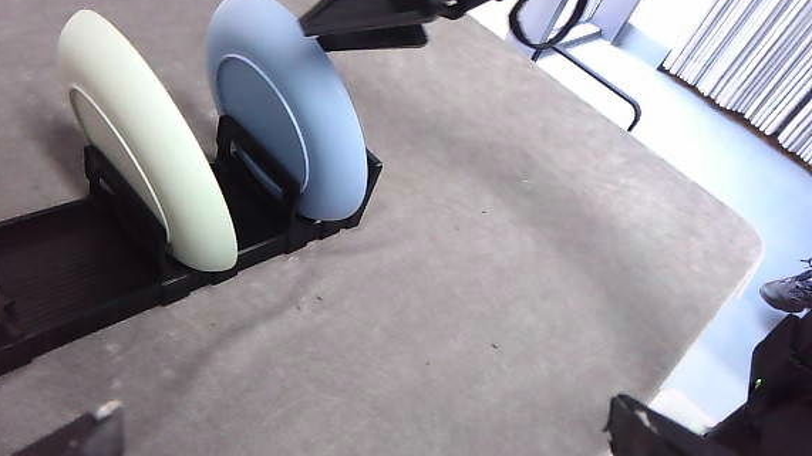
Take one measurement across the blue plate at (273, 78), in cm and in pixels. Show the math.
Physical size ≈ 17.6 cm
Opposite edges: (215, 13), (363, 194)
Apparent size = √((363 − 215)² + (194 − 13)²) = 234 px
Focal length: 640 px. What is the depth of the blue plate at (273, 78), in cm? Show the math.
Distance = focal length × physical size ÷ apparent size = 640 × 17.6 ÷ 234 = 48.1 cm
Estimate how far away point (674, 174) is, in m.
0.912
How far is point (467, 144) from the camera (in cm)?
79.9
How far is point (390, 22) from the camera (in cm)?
39.5
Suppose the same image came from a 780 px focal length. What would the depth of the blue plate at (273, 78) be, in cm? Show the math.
Distance = focal length × physical size ÷ apparent size = 780 × 17.6 ÷ 234 = 58.7 cm
